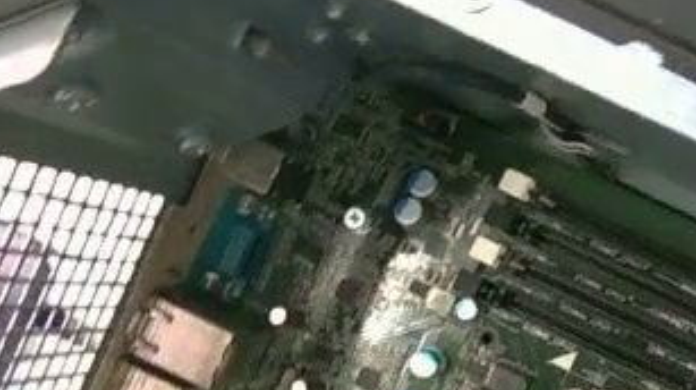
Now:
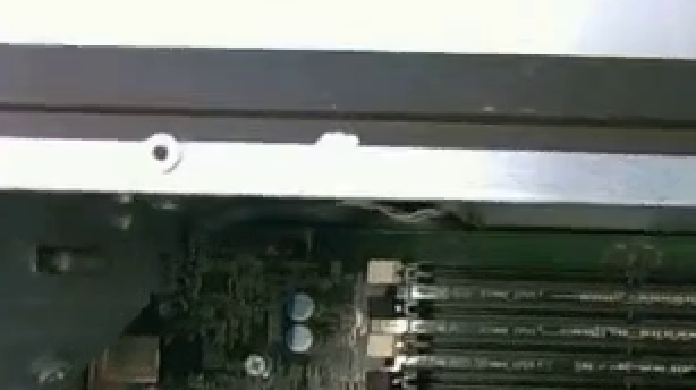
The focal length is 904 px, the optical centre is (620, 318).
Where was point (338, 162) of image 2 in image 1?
[635, 73]
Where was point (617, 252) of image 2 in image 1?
out of view
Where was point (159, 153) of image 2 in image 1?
out of view
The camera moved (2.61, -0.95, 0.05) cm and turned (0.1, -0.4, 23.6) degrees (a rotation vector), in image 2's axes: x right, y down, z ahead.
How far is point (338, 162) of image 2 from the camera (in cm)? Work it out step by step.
Match in image 1: (635, 73)
Lens distortion: small
Without the rotation = (635, 73) rotated by (-0.1, 0.4, -23.6) degrees = (542, 88)
Disparity in x = 542 - 338 = 204 px
Pixels from centre = 542 - 620 = -78 px
Depth = (focal length * move right - pixels from centre * move ahead) / disparity = (904 * 2.61 - (-78) * 0.05) / 204 = (2359.44 - (-3.9)) / 204 = 2363.34 / 204 = 11.6 cm
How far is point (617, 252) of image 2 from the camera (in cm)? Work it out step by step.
Match in image 1: out of view, so can't triangulate
Depth by eye ~ 26.2 cm
